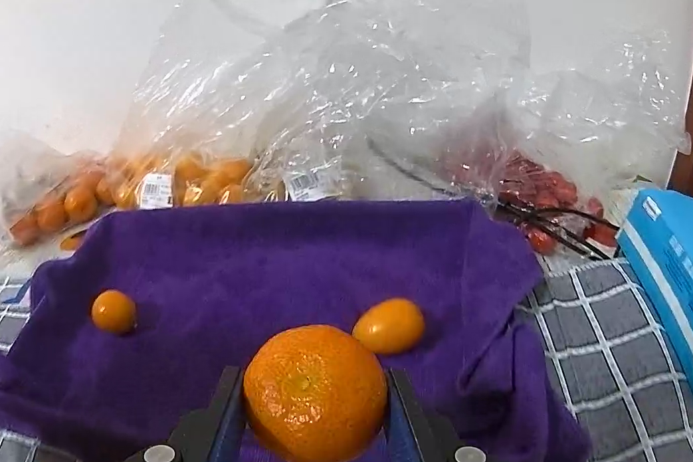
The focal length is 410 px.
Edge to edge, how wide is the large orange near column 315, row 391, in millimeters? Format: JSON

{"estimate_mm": 39}

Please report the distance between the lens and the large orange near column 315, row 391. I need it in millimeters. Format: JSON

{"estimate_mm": 100}

